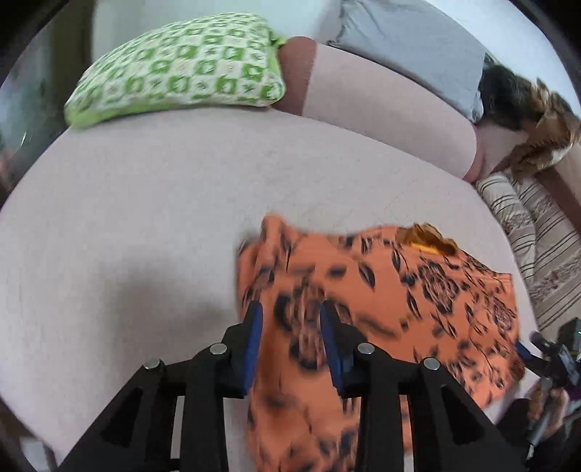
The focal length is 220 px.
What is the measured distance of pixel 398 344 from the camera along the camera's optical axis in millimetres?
162

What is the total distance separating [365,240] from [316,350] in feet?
0.42

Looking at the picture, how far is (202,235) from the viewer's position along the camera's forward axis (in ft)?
0.77

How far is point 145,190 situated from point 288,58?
0.54m

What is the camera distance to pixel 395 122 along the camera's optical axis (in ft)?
1.79

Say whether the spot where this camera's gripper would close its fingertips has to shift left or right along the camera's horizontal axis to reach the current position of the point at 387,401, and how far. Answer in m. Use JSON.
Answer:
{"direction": "right", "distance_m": 0.030}

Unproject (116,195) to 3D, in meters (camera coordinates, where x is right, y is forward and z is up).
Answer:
(-0.236, 0.231, 0.072)

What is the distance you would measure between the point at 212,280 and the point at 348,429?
0.18 meters

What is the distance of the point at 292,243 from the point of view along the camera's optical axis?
0.20 m

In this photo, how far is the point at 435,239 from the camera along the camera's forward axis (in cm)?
26.5

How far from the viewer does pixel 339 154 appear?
417mm

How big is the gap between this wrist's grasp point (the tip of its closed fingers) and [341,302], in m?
0.06

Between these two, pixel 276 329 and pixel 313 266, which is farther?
pixel 313 266

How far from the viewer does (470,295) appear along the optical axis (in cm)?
22.0

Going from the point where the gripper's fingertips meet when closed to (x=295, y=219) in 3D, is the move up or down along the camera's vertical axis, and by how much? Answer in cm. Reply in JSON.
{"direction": "up", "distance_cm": 7.2}

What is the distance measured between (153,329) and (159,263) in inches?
2.76

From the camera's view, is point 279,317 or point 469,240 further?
point 469,240

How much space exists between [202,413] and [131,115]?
584 mm

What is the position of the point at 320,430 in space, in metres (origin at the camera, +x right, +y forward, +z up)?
(0.021, 0.111, -0.121)

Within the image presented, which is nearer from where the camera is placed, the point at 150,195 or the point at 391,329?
the point at 391,329

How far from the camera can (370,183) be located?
1.256 feet

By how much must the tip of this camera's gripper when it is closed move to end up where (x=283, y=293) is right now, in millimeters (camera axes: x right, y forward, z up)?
(-4, 36, 0)

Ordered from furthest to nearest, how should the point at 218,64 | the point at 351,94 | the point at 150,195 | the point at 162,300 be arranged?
1. the point at 351,94
2. the point at 218,64
3. the point at 150,195
4. the point at 162,300

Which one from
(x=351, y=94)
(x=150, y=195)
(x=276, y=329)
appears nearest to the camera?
(x=276, y=329)

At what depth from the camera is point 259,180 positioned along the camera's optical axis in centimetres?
30.8

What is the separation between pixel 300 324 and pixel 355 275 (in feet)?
0.24

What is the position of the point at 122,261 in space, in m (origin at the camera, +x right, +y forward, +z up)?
(-0.178, 0.190, -0.014)
